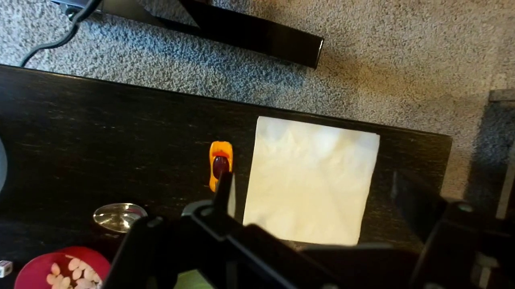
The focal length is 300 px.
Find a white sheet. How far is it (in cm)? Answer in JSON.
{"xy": [314, 177], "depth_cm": 40.4}
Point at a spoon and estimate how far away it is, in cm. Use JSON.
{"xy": [120, 217], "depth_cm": 39.4}
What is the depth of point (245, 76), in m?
0.808
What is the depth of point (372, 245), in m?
0.418
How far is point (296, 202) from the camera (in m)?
0.409
